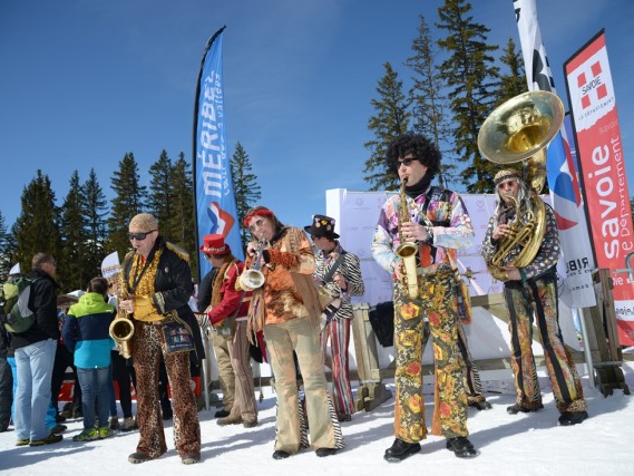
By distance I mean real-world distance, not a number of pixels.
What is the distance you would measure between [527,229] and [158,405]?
149 inches

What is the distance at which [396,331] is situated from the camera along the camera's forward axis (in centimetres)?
353

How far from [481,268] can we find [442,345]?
16.2ft

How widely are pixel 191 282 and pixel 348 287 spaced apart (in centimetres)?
182

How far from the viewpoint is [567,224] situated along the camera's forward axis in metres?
4.85

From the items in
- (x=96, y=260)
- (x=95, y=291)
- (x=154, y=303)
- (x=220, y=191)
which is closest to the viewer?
(x=154, y=303)

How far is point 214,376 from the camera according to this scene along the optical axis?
24.9ft

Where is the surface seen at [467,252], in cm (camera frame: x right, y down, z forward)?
(268, 26, 793)

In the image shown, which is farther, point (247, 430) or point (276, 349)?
point (247, 430)

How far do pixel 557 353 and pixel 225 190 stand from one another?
6046 mm

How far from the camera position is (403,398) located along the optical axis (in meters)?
3.39

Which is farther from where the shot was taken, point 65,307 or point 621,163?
point 65,307

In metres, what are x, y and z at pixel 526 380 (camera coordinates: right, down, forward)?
(2.03, 1.38, 4.31)

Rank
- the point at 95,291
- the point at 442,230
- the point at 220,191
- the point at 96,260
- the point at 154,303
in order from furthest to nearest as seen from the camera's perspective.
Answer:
the point at 96,260, the point at 220,191, the point at 95,291, the point at 154,303, the point at 442,230

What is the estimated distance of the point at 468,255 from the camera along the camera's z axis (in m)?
7.95

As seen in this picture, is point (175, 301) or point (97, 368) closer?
point (175, 301)

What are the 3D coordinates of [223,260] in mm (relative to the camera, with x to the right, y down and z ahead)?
(-1184, 283, 5681)

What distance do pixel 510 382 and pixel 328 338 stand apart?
8.05ft

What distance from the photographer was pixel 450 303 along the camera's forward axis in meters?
3.45

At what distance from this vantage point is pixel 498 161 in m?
4.28

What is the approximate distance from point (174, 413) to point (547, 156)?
4840 mm

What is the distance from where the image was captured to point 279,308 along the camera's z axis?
3.74m

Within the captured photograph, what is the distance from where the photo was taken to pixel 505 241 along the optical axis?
414 cm
